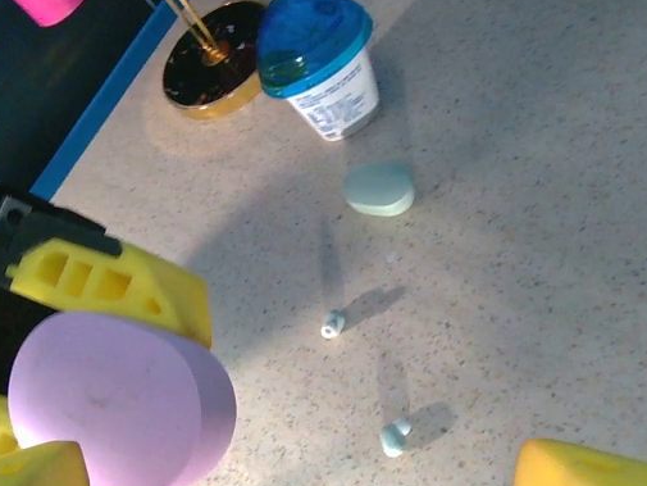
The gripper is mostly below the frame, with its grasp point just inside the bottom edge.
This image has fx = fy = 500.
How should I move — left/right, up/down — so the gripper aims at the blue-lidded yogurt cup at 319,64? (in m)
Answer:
0.018 meters right / 0.050 meters up
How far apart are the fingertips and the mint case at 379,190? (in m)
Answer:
about 0.337 meters
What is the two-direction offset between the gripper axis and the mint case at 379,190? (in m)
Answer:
0.068 meters right / 0.042 meters down
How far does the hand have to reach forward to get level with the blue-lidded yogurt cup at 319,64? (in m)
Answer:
about 0.345 meters
